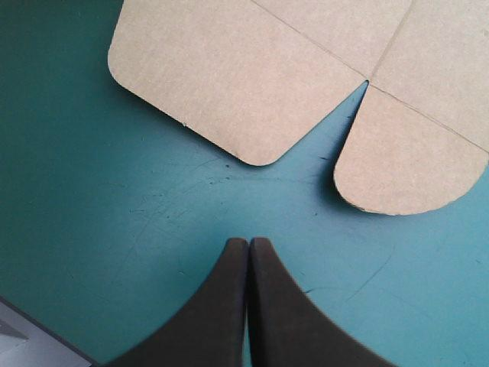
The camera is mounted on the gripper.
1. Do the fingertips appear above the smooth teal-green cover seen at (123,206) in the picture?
No.
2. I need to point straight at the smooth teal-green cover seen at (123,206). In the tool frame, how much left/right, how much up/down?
Left 3.2 inches and down 1.5 inches.
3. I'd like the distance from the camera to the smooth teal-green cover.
9.7 inches.
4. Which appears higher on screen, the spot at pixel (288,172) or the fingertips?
The spot at pixel (288,172).
